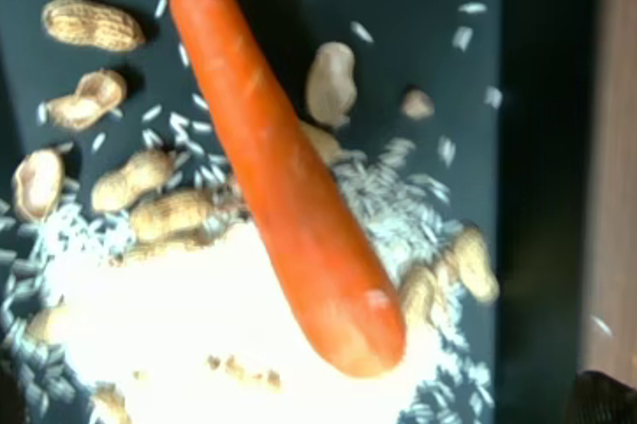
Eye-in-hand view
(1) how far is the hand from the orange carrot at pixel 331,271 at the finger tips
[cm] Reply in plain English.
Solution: I estimate 6.4 cm.
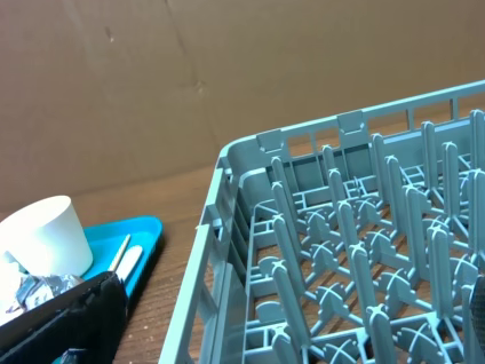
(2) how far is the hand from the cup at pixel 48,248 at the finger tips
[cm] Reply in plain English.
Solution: I estimate 41.7 cm.
